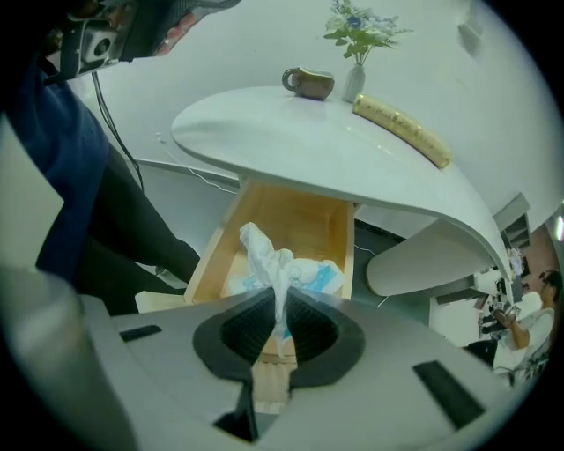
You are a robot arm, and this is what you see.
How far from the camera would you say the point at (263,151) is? 9.9 centimetres.
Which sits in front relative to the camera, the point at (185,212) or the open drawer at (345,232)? The open drawer at (345,232).
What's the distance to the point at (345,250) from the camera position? 20.7 centimetres.
